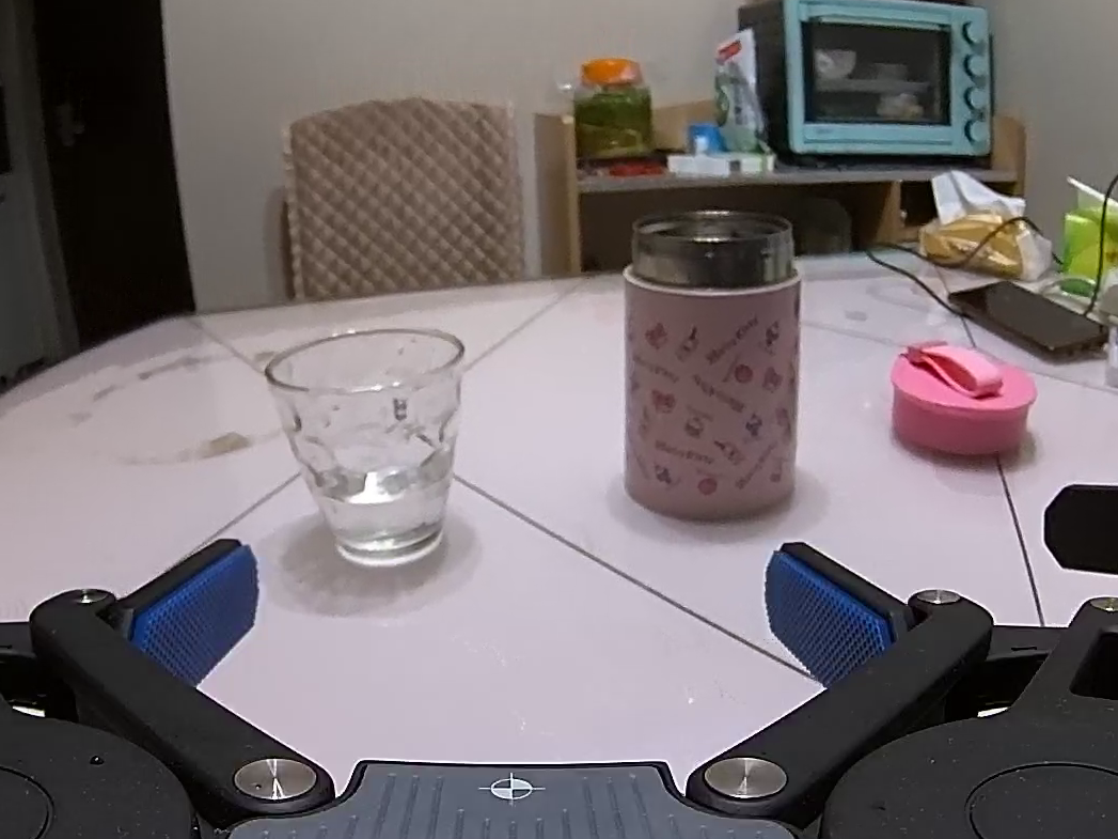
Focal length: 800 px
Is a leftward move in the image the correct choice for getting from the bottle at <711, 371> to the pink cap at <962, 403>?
no

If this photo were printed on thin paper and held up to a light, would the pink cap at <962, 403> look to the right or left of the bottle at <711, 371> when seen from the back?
left

